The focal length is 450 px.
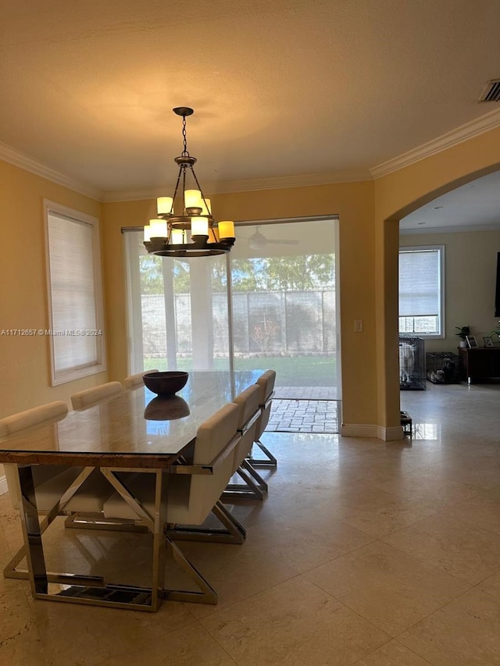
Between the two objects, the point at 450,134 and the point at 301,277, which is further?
the point at 301,277

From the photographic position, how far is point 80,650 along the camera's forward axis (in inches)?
72.7

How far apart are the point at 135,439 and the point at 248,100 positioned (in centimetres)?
212

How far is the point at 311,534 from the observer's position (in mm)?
2730

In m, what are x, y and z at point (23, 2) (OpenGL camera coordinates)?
(-0.92, 1.35, -1.84)

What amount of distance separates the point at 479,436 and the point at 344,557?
2789 mm

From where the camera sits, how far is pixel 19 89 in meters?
2.56

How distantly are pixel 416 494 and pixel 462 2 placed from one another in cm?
291

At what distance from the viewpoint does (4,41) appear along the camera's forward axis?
210 centimetres

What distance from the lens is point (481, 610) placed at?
6.66 ft

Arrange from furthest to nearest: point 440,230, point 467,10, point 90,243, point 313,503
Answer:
point 440,230
point 90,243
point 313,503
point 467,10

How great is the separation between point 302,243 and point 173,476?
3260 millimetres

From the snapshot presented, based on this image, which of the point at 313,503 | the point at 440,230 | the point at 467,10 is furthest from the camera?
the point at 440,230

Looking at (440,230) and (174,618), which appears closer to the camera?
(174,618)

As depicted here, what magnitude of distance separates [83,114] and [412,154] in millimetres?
2634

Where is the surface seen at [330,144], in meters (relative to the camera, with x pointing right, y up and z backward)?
(0.65, 1.52, -3.63)

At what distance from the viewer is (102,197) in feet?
16.3

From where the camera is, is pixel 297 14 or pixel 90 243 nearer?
pixel 297 14

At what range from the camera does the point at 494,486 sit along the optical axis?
3355 millimetres

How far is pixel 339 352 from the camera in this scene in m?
4.92

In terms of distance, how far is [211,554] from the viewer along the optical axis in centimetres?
255

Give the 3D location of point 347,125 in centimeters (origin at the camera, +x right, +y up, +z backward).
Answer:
(70, 150, -324)

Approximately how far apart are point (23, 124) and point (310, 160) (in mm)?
2306
